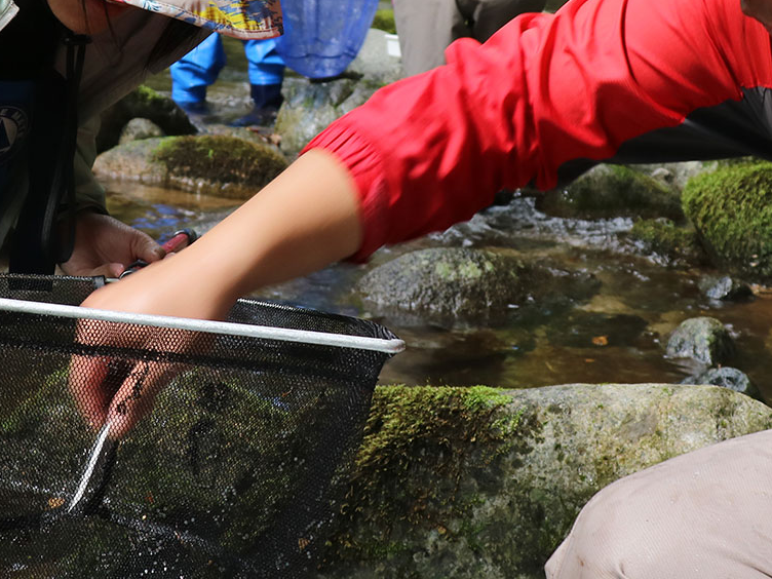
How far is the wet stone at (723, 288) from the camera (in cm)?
654.7
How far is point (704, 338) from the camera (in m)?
5.586
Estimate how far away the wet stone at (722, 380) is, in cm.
525.0
